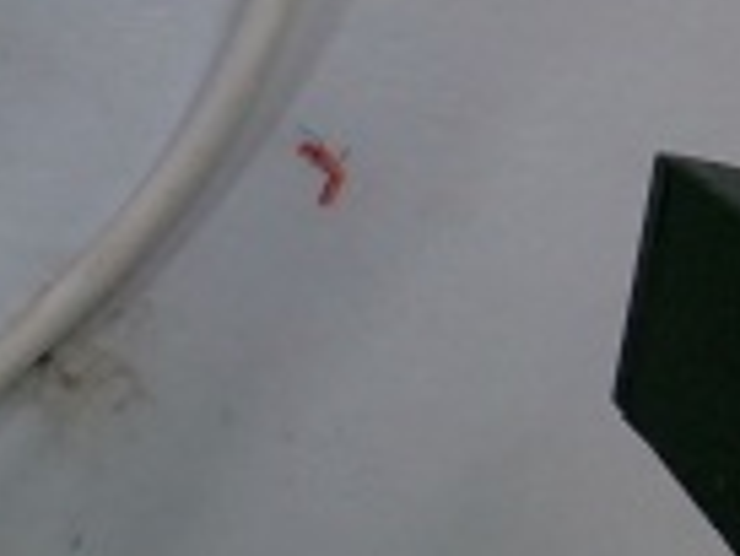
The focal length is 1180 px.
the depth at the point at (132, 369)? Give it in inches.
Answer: Approximately 8 inches.
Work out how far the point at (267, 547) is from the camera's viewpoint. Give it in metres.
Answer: Estimated at 0.20 metres.
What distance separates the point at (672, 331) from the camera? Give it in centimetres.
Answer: It's about 11 centimetres away.
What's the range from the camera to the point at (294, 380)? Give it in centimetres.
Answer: Roughly 20 centimetres.
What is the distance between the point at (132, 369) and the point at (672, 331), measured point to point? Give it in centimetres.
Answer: It comes to 11 centimetres.
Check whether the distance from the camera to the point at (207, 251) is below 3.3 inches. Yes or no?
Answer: No
